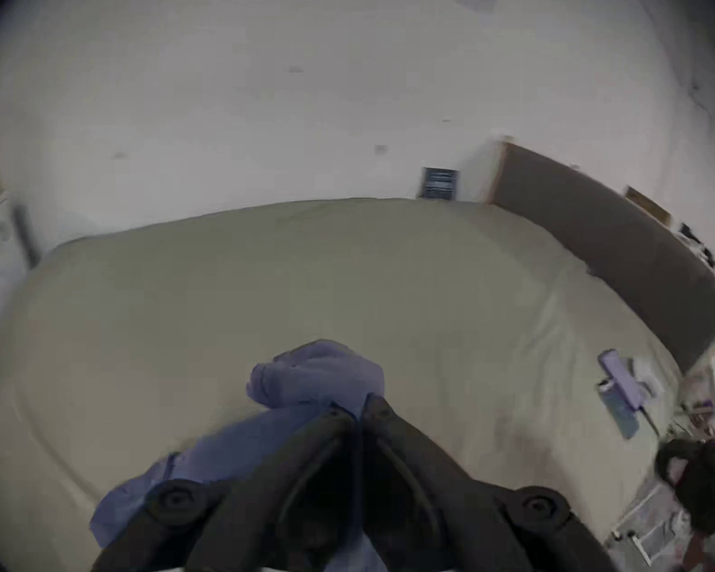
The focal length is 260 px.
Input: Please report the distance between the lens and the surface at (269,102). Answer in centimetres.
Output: About 66.0 cm.
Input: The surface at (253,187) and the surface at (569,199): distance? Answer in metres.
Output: Roughly 1.132 m in a straight line.
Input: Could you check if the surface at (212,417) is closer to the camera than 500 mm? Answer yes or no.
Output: yes
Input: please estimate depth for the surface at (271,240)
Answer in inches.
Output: It's about 24.4 in away.
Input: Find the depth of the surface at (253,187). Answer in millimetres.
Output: About 818 mm.
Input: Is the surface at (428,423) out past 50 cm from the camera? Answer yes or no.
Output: no
